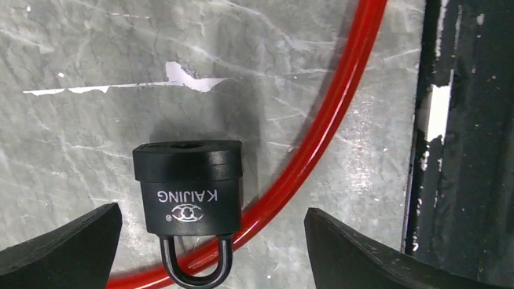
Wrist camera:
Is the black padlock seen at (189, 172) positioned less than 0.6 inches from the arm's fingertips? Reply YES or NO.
NO
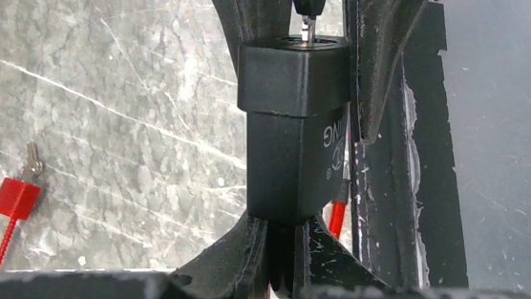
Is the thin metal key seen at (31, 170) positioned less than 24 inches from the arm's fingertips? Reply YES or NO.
YES
